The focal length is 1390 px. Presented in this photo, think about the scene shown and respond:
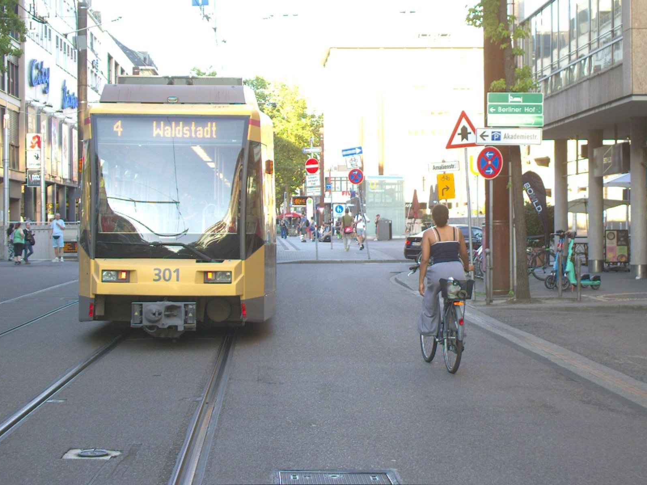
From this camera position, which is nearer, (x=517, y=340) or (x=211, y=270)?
(x=211, y=270)

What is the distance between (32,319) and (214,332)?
4.72 metres

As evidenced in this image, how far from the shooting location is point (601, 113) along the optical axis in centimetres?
3200

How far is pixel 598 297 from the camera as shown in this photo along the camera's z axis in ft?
85.8

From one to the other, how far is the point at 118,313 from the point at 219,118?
2706 millimetres

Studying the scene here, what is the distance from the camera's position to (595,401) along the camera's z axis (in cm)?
1227

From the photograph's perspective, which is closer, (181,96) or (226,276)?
(226,276)

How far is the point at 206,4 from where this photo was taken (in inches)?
1014

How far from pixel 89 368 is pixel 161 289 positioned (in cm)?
169

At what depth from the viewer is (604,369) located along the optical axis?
15032 millimetres

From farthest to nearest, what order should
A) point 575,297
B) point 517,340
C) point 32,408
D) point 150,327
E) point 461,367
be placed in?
point 575,297
point 517,340
point 150,327
point 461,367
point 32,408

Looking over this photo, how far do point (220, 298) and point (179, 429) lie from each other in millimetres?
5685

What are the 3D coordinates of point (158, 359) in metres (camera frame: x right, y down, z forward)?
(-1.86, 1.31, 15.63)

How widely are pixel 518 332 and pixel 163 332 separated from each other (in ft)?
19.0

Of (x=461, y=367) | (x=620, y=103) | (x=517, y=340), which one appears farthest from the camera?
(x=620, y=103)

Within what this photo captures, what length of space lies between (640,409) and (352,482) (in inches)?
171

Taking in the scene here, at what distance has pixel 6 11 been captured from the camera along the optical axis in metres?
37.2

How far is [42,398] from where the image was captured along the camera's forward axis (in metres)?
12.1

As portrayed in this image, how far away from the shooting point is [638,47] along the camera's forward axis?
28.4 m

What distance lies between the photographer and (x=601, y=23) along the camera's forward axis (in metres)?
32.6

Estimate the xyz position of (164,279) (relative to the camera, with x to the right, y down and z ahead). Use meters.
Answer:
(-1.82, 0.43, 15.90)

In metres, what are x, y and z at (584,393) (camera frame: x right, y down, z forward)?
(2.40, 1.38, 12.78)

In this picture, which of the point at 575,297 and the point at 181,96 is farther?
the point at 575,297
